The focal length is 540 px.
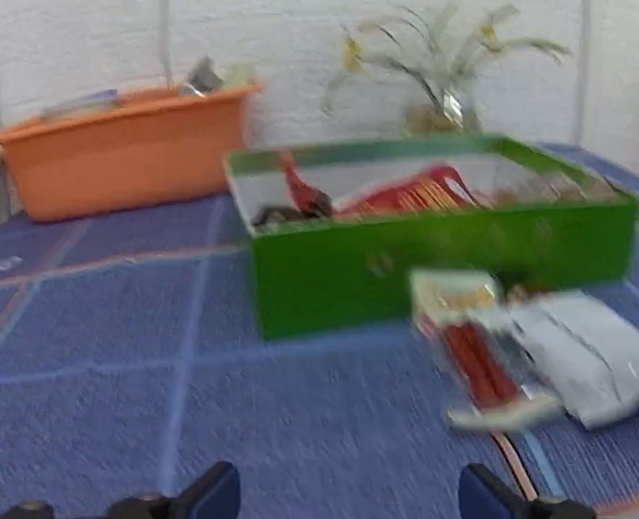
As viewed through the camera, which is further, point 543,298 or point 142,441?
point 543,298

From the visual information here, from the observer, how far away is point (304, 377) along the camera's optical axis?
28.1cm

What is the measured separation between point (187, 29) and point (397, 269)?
0.598m

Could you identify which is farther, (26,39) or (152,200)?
(26,39)

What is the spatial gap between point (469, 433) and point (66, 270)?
369 mm

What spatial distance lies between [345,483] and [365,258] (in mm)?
134

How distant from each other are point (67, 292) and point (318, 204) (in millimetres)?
212

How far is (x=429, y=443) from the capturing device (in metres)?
0.230

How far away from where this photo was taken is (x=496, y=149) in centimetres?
52.4

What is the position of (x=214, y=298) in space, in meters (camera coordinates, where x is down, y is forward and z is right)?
(0.026, 0.369, -0.073)

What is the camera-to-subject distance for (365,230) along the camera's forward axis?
298mm

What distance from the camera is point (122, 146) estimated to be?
53.0cm

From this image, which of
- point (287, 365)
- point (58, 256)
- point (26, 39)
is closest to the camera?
point (287, 365)

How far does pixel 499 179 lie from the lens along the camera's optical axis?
0.531m

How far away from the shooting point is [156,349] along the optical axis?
0.316 meters

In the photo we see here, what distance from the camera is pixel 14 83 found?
72.1cm

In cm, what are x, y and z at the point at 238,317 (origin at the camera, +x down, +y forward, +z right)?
(3.7, 34.5, -5.3)

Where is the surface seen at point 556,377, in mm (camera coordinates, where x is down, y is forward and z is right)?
(57, 246, 119)

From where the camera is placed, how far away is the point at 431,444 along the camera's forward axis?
0.229m

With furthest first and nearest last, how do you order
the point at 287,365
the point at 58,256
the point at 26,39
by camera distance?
1. the point at 26,39
2. the point at 58,256
3. the point at 287,365

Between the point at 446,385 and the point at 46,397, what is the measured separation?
0.744 feet

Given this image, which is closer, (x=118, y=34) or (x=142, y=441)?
(x=142, y=441)

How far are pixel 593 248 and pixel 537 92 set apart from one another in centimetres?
56.7
